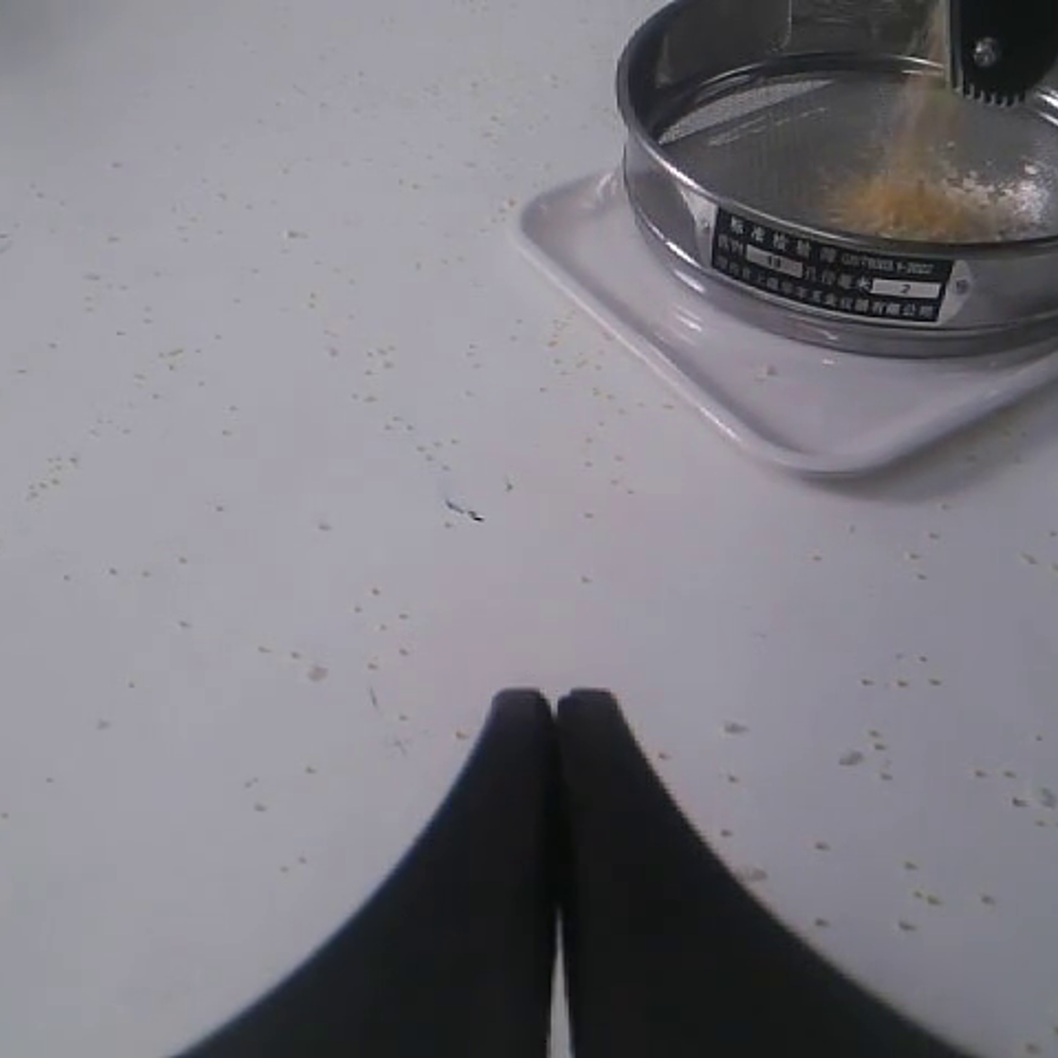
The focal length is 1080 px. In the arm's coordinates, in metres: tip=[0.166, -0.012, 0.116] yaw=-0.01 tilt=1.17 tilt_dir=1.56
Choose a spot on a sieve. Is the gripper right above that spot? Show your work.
Sieve: pixel (757, 104)
Spot straight below the gripper: below the image
Error right in the image ≈ 0.092 m
Error up in the image ≈ 0.376 m
Image right, in the arm's axes = (cos(yaw), sin(yaw)) = (cos(-0.01), sin(-0.01)) = (1.000, -0.010)
Image up, in the arm's axes = (-sin(yaw), cos(yaw)) = (0.010, 1.000)
Move = error right × image right + error up × image up = 0.092 × (1.000, -0.010) + 0.376 × (0.010, 1.000) = (0.096, 0.375) m
Goal = tip + move = (0.166, -0.012) + (0.096, 0.375) = (0.262, 0.363) m
Distance to move = √(0.096² + 0.375²) = 0.387 m
Lined up (within 0.02 m)? 0.387 ≥ 0.02, so no
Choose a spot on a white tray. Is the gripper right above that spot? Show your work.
White tray: pixel (812, 408)
Spot straight below the gripper: below the image
Error right in the image ≈ 0.087 m
Error up in the image ≈ 0.200 m
Image right, in the arm's axes = (cos(yaw), sin(yaw)) = (cos(-0.01), sin(-0.01)) = (1.000, -0.010)
Image up, in the arm's axes = (-sin(yaw), cos(yaw)) = (0.010, 1.000)
Move = error right × image right + error up × image up = 0.087 × (1.000, -0.010) + 0.200 × (0.010, 1.000) = (0.089, 0.199) m
Goal = tip + move = (0.166, -0.012) + (0.089, 0.199) = (0.255, 0.187) m
Distance to move = √(0.089² + 0.199²) = 0.218 m
Lined up (within 0.02 m)? 0.218 ≥ 0.02, so no
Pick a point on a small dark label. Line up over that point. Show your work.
Small dark label: pixel (787, 265)
Spot straight below the gripper: below the image
Error right in the image ≈ 0.079 m
Error up in the image ≈ 0.230 m
Image right, in the arm's axes = (cos(yaw), sin(yaw)) = (cos(-0.01), sin(-0.01)) = (1.000, -0.010)
Image up, in the arm's axes = (-sin(yaw), cos(yaw)) = (0.010, 1.000)
Move = error right × image right + error up × image up = 0.079 × (1.000, -0.010) + 0.230 × (0.010, 1.000) = (0.081, 0.229) m
Goal = tip + move = (0.166, -0.012) + (0.081, 0.229) = (0.247, 0.217) m
Distance to move = √(0.081² + 0.229²) = 0.243 m
Already lined up (within 0.02 m)? 0.243 ≥ 0.02, so no
